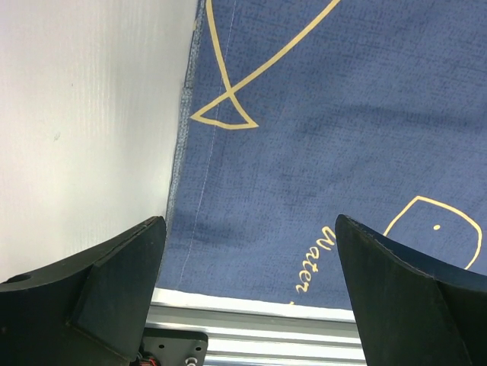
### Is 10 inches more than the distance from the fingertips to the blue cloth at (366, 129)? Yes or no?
Yes

